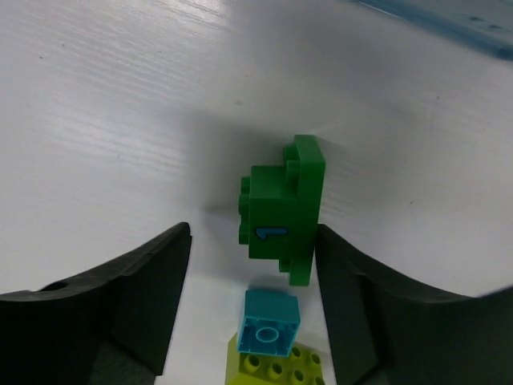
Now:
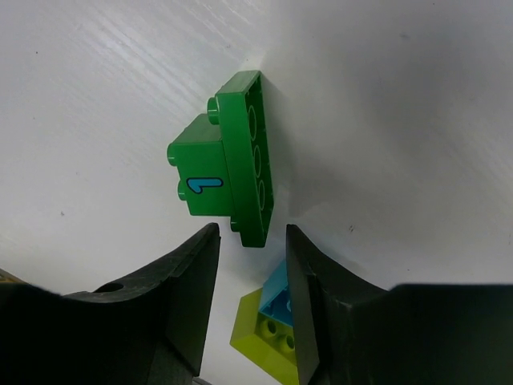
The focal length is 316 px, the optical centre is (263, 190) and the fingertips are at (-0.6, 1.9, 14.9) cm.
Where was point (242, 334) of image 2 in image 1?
[230, 377]
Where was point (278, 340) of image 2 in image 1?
[266, 370]
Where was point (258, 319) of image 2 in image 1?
[241, 358]
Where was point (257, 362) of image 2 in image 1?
out of view
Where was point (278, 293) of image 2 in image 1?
[243, 329]
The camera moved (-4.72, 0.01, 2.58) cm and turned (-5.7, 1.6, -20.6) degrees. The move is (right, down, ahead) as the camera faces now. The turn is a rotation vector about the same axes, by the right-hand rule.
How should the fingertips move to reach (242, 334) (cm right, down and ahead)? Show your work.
Match in image 1: (230, 377)
Lens distortion: small
With the camera's turn undone = (230, 377) rotated by (5.7, -1.6, 20.6) degrees = (167, 315)
Disparity in x = 167 - 242 = -75 px
Pixels from centre = 167 - 263 = -96 px
Depth = (focal length * move right - pixels from centre * move ahead) / disparity = (316 * (-4.72) - (-96) * 2.58) / (-75) = (-1491.52 - (-247.68)) / (-75) = -1243.84 / (-75) = 16.6 cm
Right of the camera = (x - centre x) * depth / focal length = (242 - 263) * 16.6 / 316 = -1.1 cm
Down from the camera = (y - centre y) * depth / focal length = (334 - 190) * 16.6 / 316 = 7.6 cm
Offset = (right, down, depth) - fingertips = (-1.1, 7.6, 16.6) - (-0.6, 1.9, 14.9) = (-0.5, 5.7, 1.7) cm
Between the fingers? no
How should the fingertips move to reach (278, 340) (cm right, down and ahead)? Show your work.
Match in image 1: (266, 370)
Lens distortion: small
With the camera's turn undone = (266, 370) rotated by (5.7, -1.6, 20.6) degrees = (202, 320)
Disparity in x = 202 - 278 = -76 px
Pixels from centre = 202 - 263 = -61 px
Depth = (focal length * move right - pixels from centre * move ahead) / disparity = (316 * (-4.72) - (-61) * 2.58) / (-76) = (-1491.52 - (-157.38)) / (-76) = -1334.14 / (-76) = 17.6 cm
Right of the camera = (x - centre x) * depth / focal length = (278 - 263) * 17.6 / 316 = 0.8 cm
Down from the camera = (y - centre y) * depth / focal length = (340 - 190) * 17.6 / 316 = 8.4 cm
Offset = (right, down, depth) - fingertips = (0.8, 8.4, 17.6) - (-0.6, 1.9, 14.9) = (1.4, 6.5, 2.7) cm
Between the fingers? no
